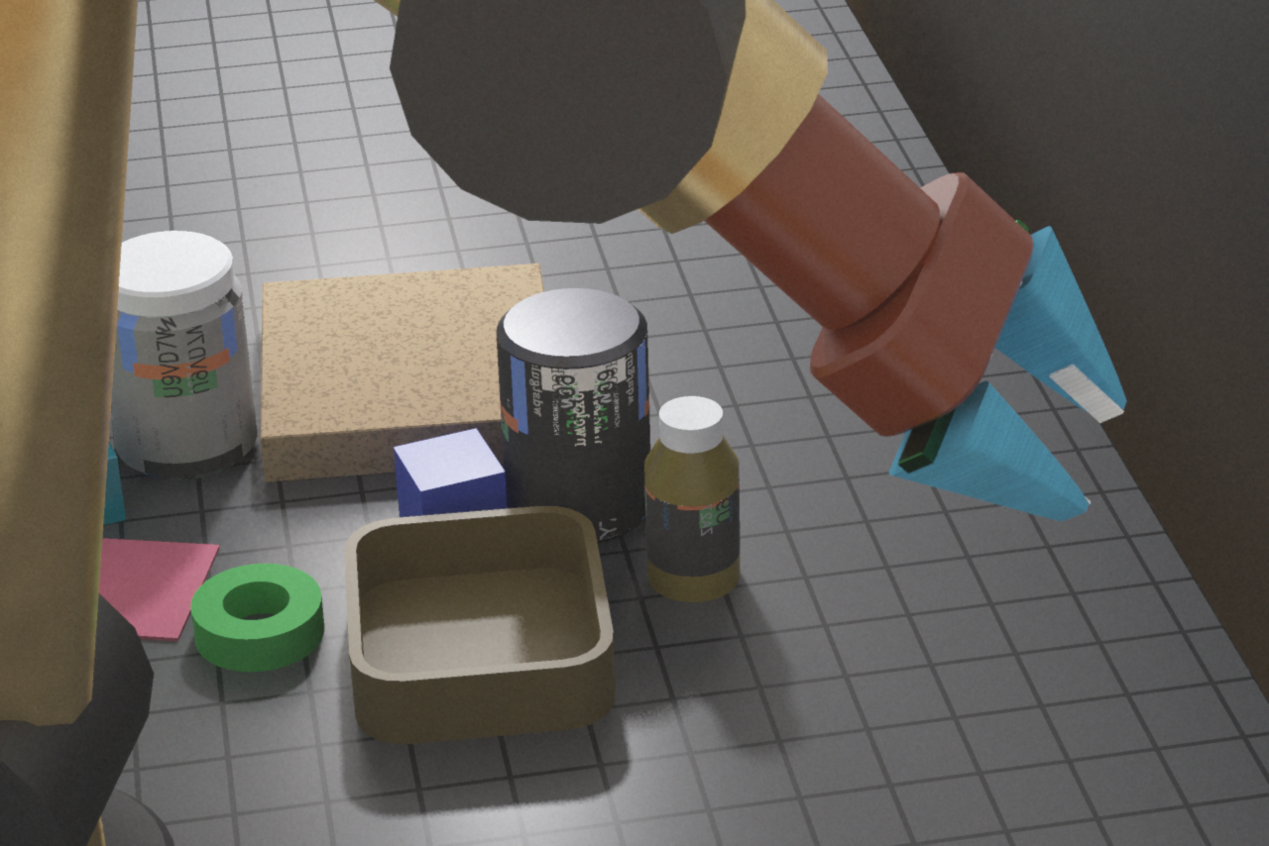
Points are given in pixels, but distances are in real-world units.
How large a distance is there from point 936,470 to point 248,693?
1.612 ft

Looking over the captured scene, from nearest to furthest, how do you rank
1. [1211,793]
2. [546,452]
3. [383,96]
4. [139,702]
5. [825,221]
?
[825,221], [139,702], [1211,793], [546,452], [383,96]

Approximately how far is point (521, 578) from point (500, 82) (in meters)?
0.566

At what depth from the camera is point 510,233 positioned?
1751mm

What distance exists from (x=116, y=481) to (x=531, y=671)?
0.280 metres

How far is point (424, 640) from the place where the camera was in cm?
140.2

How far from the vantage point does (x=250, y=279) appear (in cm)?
171.1

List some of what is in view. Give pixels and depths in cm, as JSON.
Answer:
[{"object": "tray", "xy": [478, 625], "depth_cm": 141.1}]

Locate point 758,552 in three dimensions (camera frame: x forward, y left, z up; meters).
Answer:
(1.463, -0.062, -0.064)

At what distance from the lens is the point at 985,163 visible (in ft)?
6.780

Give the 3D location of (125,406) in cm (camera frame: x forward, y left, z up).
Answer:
(151.1, 26.0, 0.8)

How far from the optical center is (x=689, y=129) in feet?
2.973

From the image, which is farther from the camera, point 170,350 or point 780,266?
point 170,350

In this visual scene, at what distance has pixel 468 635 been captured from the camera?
1404 mm

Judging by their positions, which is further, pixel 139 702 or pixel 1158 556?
pixel 1158 556

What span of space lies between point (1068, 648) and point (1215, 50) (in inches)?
14.94

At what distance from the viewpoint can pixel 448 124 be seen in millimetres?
918

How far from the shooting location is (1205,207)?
163.2 cm
